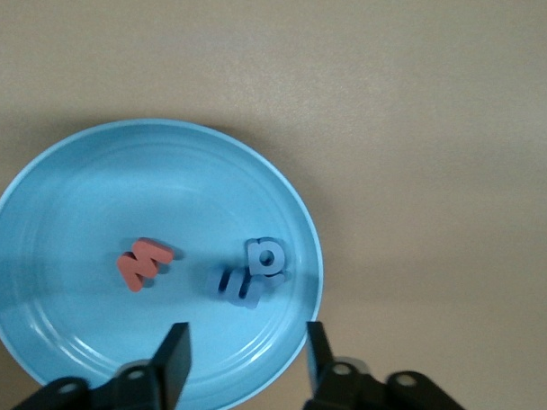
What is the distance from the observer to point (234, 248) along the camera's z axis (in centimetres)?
22.6

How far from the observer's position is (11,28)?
18.9 cm

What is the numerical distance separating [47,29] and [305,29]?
0.14 meters

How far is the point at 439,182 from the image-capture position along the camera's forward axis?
240 mm

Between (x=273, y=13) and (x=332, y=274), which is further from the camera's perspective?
(x=332, y=274)

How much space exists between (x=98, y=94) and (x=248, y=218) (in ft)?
0.38

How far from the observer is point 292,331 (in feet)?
0.76

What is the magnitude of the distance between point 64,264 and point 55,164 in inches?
2.63

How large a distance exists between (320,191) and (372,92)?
71mm

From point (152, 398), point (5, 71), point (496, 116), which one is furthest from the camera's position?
point (496, 116)

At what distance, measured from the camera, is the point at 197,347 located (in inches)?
9.39

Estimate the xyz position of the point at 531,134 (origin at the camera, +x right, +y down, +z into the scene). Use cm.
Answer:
(17.8, -4.9, 24.0)

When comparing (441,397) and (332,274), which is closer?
(441,397)

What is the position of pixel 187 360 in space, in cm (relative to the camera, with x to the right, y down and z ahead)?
(-3.8, 6.8, 15.1)

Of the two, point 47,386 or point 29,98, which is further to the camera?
point 29,98

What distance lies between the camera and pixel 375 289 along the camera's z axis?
0.827 ft

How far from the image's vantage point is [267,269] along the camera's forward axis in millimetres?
225

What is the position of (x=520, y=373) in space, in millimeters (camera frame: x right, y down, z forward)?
(206, 141, 288)

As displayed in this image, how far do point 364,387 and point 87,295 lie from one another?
0.19 m

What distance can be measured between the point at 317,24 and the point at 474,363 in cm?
28.3

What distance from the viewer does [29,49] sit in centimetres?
19.2

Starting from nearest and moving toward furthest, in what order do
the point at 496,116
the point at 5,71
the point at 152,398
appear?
the point at 152,398, the point at 5,71, the point at 496,116

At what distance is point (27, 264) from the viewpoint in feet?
0.68
